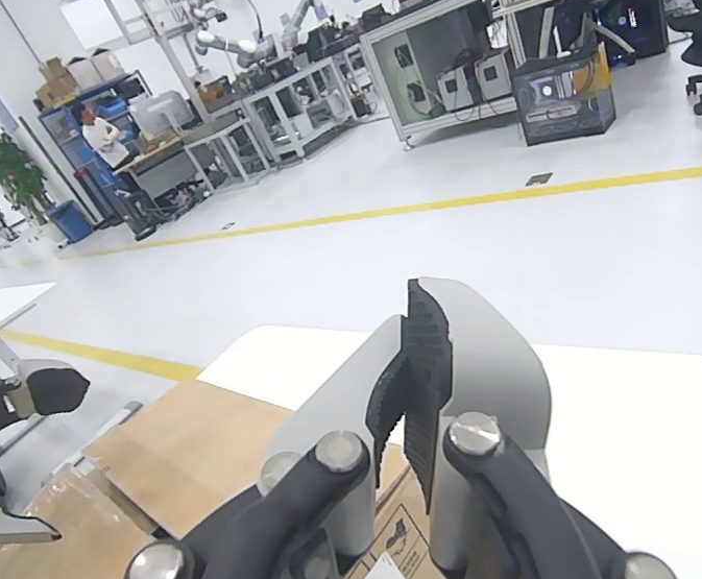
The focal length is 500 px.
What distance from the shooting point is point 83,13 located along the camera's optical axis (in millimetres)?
5890

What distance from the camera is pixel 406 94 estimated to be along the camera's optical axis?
340.3 centimetres

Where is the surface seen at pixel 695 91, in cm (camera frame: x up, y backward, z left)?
(93.6, -211.6, -157.9)

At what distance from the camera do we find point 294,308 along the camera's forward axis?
2.301 meters

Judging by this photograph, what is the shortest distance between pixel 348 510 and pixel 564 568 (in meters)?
0.034

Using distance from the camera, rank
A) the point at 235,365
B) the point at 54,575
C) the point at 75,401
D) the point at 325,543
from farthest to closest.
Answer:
the point at 235,365 → the point at 75,401 → the point at 54,575 → the point at 325,543

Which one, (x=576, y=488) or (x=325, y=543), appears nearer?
(x=325, y=543)

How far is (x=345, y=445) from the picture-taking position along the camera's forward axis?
82 mm

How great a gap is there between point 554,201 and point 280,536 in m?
2.133

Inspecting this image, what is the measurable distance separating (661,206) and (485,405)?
1871mm

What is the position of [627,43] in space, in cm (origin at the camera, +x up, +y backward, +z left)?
(155.3, -291.8, -169.7)

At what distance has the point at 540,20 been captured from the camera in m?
2.618

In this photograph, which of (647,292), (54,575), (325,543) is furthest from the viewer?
(647,292)

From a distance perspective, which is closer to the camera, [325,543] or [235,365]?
[325,543]

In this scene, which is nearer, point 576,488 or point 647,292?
point 576,488

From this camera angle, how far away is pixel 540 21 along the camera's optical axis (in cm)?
261.7

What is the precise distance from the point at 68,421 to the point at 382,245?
1.675 m

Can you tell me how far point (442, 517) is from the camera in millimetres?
87

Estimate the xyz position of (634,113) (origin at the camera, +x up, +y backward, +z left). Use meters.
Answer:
(0.895, -2.339, -1.398)

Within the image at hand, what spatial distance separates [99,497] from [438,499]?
14.00 inches

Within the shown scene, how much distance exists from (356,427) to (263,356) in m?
0.636

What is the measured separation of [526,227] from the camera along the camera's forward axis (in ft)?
6.293

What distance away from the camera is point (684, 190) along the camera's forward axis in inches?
63.94
